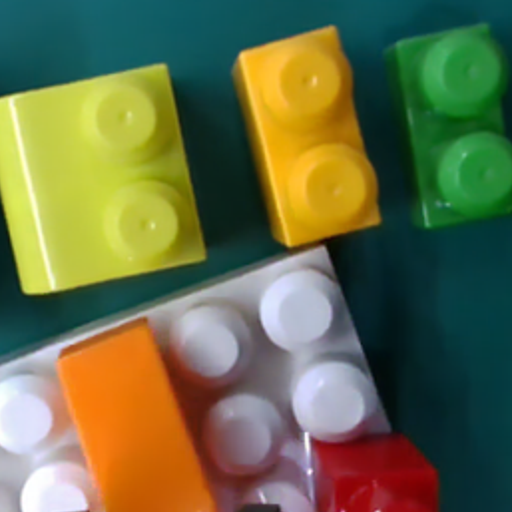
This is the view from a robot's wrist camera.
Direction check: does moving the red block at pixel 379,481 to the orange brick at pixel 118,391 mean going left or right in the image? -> left
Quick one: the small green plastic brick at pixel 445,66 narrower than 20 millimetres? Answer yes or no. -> no
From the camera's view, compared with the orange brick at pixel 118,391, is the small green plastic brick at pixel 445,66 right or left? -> right
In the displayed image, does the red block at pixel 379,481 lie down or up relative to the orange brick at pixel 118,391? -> down
